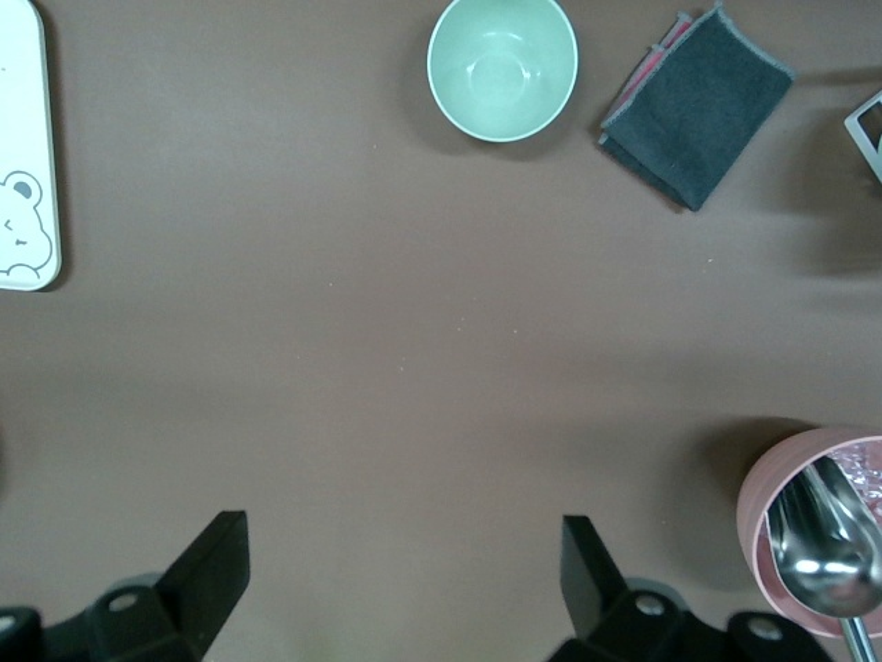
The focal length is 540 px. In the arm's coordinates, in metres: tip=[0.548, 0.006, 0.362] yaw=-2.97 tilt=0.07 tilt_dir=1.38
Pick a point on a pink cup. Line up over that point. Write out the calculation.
Pink cup: at (801, 448)
Going straight down, the gripper lands at: (439, 327)
Error right in the picture ≈ 0.316 m
Error up in the picture ≈ -0.099 m
Picture right, in the arm's axes = (cos(yaw), sin(yaw)) = (cos(-2.97), sin(-2.97)) = (-0.985, -0.171)
Picture up, in the arm's axes = (-sin(yaw), cos(yaw)) = (0.171, -0.985)
Move = error right × picture right + error up × picture up = 0.316 × (-0.985, -0.171) + (-0.099) × (0.171, -0.985) = (-0.328, 0.043) m
Goal = tip + move = (0.548, 0.006) + (-0.328, 0.043) = (0.220, 0.049) m
Distance to move = √((-0.328)² + 0.043²) = 0.331 m
Lined up before the move (within 0.02 m)? 0.331 ≥ 0.02, so no
